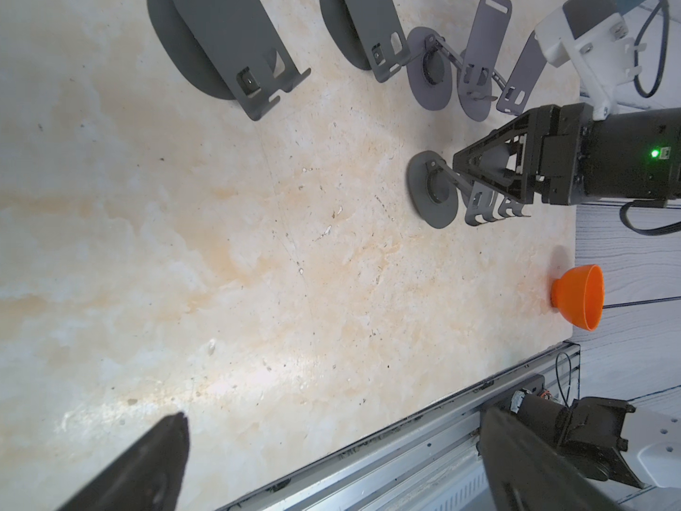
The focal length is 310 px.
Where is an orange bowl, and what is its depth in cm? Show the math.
Location: (577, 290)
Endpoints: (551, 298), (603, 298)
Span in the image = 603 - 551 = 52 px
True span ≈ 9.3 cm
Distance = focal length × true span / span in the image = 310 × 9.3 / 52 = 55.4 cm
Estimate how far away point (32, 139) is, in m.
0.163
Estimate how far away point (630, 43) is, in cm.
23.1
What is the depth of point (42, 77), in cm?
16.4
